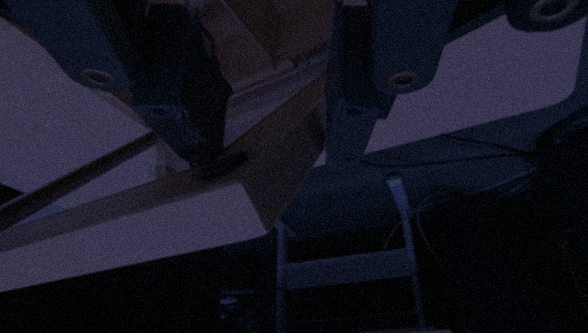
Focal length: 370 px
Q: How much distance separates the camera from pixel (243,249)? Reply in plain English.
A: 8.6 feet or so.
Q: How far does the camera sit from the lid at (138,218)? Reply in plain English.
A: The depth is 0.3 feet.
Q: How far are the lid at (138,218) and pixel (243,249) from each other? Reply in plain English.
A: That's roughly 8.6 feet.
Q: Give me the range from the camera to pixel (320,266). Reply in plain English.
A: Its depth is about 7.1 feet.
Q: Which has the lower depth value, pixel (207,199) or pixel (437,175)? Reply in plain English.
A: pixel (207,199)
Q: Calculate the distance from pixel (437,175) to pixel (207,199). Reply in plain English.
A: Around 6.2 feet.
